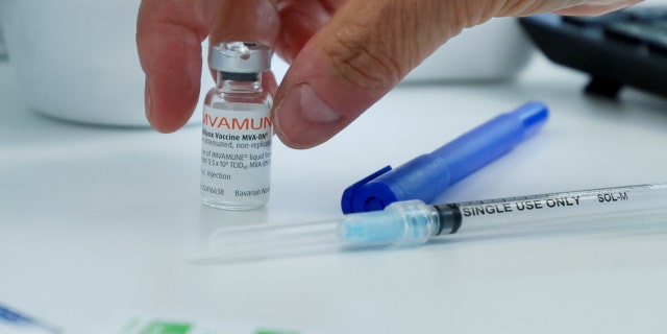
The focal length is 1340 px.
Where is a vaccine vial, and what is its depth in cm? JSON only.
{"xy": [238, 127], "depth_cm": 30.3}
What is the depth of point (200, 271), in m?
0.27
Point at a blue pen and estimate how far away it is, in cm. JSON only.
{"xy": [445, 162], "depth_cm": 32.6}
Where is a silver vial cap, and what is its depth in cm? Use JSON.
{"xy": [240, 57], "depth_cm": 30.0}
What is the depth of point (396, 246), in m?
0.29
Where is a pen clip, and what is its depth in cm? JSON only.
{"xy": [355, 187], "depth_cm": 30.7}
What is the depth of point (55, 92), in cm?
36.9
